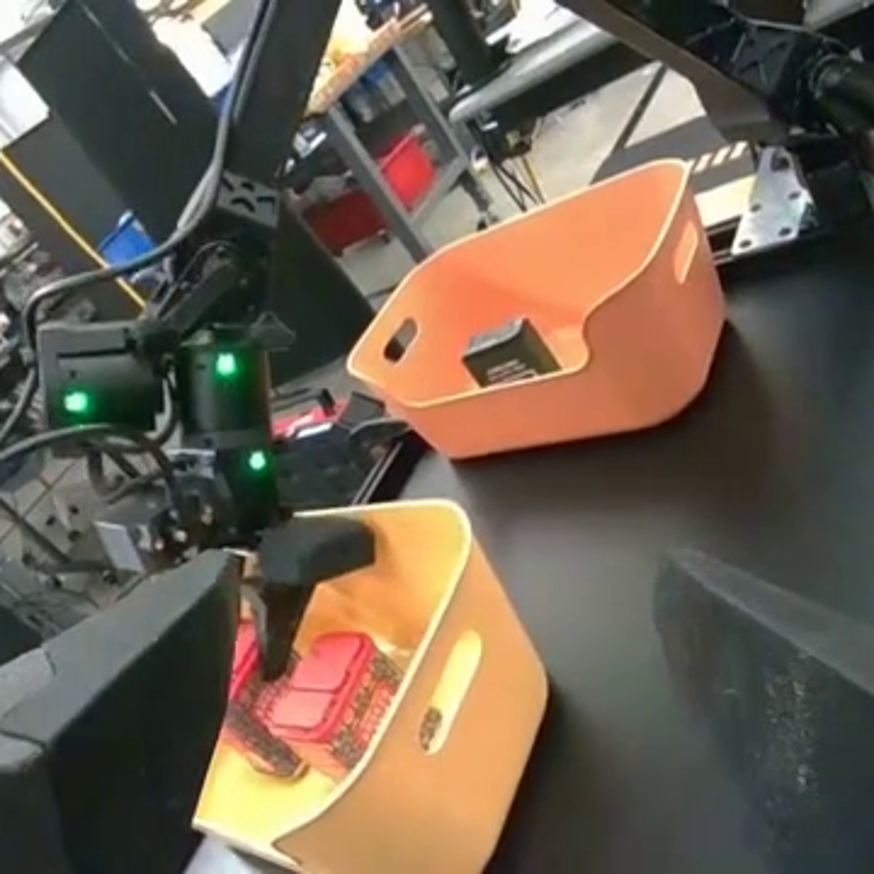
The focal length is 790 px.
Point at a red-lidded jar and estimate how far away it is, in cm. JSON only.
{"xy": [326, 714], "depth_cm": 40.8}
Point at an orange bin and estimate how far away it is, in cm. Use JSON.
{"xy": [596, 265], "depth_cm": 64.6}
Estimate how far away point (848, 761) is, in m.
0.069
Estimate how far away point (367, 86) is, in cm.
350.2
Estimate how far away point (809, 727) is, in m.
0.075
